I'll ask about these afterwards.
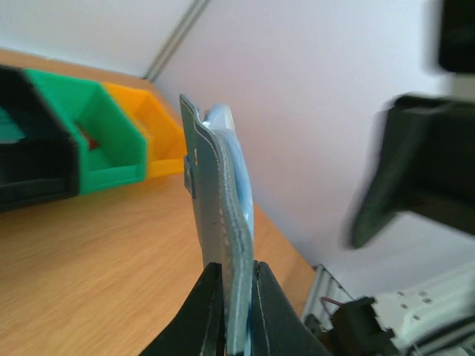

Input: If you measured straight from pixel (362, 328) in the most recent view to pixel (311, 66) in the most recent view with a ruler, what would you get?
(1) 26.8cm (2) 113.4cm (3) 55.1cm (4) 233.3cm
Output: (3) 55.1cm
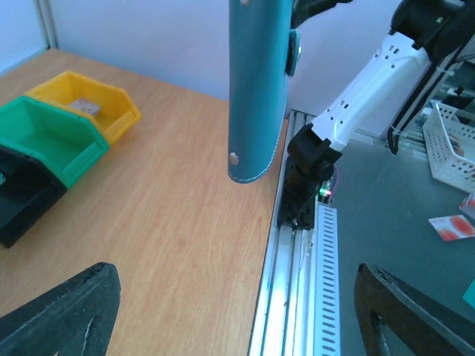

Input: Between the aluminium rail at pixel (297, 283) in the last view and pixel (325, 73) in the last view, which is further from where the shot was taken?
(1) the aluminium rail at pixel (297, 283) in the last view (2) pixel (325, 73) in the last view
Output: (2) pixel (325, 73) in the last view
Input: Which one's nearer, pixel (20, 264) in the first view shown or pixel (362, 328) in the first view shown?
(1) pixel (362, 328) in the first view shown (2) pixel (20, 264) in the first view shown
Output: (2) pixel (20, 264) in the first view shown
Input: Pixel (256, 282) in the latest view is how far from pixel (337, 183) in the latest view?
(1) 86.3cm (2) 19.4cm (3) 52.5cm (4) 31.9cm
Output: (4) 31.9cm
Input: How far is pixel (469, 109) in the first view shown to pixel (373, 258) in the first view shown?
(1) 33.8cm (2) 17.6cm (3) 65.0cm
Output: (3) 65.0cm
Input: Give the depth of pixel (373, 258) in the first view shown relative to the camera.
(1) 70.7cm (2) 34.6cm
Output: (1) 70.7cm
